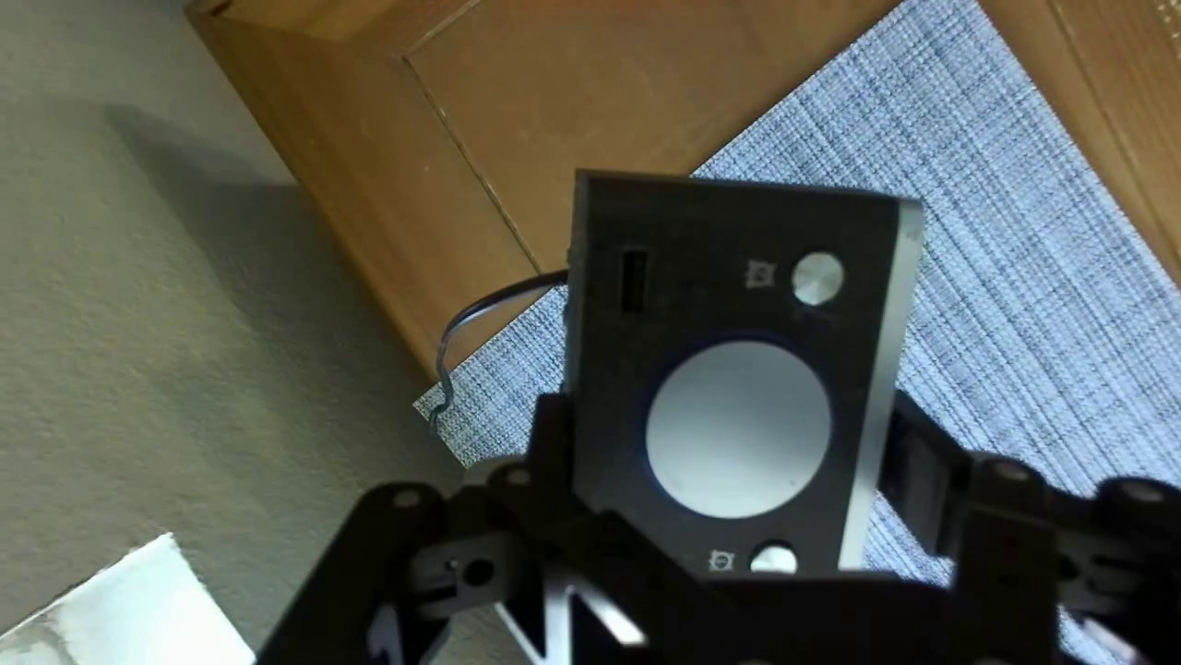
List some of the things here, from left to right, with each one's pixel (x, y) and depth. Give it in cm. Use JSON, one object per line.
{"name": "white paper", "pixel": [149, 607], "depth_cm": 28.4}
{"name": "blue woven placemat", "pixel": [1043, 332], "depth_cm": 32.3}

